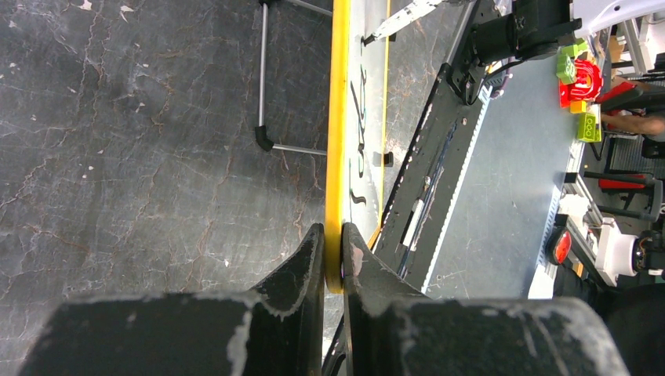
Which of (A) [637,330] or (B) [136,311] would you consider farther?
(A) [637,330]

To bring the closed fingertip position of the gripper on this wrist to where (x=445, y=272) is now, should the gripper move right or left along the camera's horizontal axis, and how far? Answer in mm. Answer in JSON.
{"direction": "right", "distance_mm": 166}

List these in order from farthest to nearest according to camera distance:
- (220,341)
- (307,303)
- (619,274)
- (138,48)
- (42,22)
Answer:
(619,274)
(138,48)
(42,22)
(307,303)
(220,341)

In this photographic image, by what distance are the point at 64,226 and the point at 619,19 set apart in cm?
60.2

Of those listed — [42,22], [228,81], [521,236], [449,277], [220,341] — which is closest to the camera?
[220,341]

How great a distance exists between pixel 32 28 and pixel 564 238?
0.912 meters

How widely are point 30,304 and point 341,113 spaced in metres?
0.257

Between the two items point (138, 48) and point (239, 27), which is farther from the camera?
point (239, 27)

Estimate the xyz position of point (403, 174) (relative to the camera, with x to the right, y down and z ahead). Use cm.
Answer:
(8.8, -2.0, 45.9)

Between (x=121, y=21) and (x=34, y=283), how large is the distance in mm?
199

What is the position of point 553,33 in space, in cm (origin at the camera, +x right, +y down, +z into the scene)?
(27.6, -20.0, 43.1)

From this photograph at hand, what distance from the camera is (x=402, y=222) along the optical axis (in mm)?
460

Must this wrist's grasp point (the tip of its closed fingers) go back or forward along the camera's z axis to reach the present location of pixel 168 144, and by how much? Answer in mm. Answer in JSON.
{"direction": "forward", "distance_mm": 130}

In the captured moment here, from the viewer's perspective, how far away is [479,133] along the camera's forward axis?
0.573 m

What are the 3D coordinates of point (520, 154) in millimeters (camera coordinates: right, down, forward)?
(361, -68, 668)

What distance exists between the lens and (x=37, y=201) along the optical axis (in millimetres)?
230

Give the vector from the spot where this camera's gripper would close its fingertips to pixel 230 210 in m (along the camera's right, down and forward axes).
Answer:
(-0.097, 0.001, 0.163)

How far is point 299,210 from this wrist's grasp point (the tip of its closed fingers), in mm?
213

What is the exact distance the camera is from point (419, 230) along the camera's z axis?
0.478 metres

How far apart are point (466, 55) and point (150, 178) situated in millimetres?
480

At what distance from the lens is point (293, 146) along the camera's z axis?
350 millimetres

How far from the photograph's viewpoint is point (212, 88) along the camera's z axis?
300 mm

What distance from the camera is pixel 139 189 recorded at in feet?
0.877

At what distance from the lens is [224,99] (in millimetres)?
307

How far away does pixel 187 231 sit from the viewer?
11.40 inches

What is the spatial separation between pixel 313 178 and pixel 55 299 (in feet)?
0.768

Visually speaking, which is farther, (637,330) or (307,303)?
(637,330)
